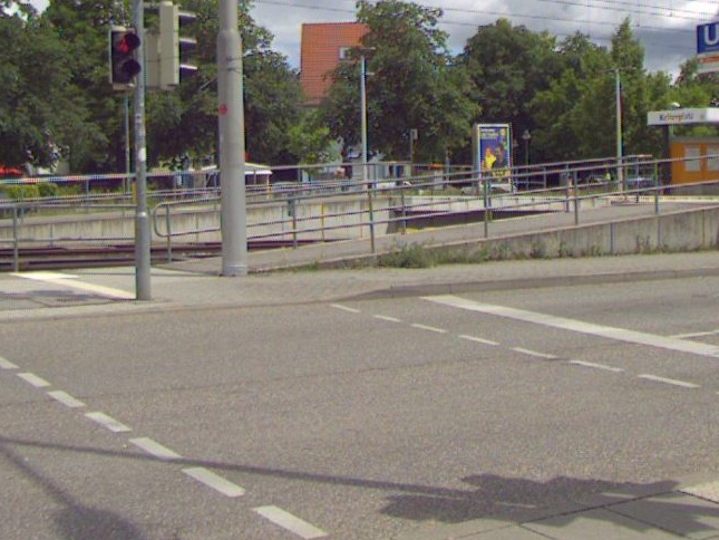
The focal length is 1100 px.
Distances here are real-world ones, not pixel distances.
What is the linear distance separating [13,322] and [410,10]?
115 feet

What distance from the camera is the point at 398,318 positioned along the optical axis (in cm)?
1058

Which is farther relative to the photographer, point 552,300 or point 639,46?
point 639,46

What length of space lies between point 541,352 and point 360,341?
1.47 meters

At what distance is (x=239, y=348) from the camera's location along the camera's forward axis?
8709mm

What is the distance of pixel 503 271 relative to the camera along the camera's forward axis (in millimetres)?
13761

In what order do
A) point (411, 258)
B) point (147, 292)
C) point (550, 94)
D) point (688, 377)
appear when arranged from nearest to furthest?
point (688, 377)
point (147, 292)
point (411, 258)
point (550, 94)

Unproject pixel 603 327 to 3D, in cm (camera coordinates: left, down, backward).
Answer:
(-224, 50, -1050)

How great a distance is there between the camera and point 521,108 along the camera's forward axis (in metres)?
79.5

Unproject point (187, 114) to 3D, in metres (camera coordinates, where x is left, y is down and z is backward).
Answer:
(5.64, -4.87, -35.29)

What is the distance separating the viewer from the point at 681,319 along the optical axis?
10998mm

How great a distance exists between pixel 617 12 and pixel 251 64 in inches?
804

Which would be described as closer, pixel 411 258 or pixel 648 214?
pixel 411 258

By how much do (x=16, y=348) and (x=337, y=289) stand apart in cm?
459

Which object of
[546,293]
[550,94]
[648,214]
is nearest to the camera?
[546,293]

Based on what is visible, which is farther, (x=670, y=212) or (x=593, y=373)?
(x=670, y=212)

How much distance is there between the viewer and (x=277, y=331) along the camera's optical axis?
31.2 ft

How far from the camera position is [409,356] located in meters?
8.66

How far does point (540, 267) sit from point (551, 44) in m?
66.9

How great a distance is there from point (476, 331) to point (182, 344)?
2651 mm

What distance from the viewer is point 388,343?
363 inches

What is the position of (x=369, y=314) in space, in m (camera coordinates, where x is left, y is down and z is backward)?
(-0.09, 0.40, -10.87)

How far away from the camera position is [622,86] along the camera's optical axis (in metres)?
47.6
